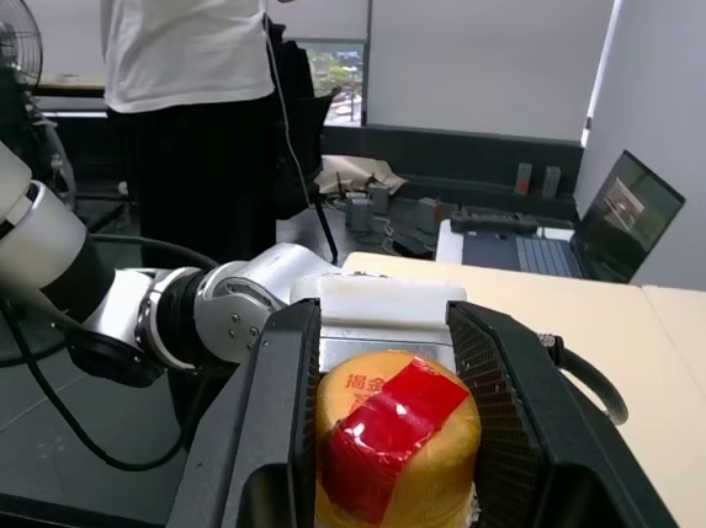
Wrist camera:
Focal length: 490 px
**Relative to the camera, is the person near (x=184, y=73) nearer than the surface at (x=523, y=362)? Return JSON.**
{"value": false}

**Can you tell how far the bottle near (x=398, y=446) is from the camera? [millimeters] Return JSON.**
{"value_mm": 74}

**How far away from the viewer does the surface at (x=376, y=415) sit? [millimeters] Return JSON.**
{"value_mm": 76}

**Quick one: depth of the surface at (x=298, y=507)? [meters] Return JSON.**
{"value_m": 0.061}

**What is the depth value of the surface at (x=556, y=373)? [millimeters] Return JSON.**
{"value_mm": 72}

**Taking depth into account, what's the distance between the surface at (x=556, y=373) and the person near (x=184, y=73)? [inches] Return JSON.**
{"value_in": 39.5}

